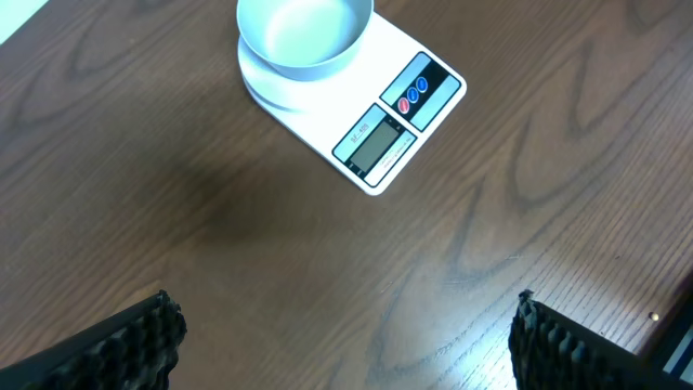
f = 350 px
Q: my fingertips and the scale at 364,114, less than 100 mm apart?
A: no
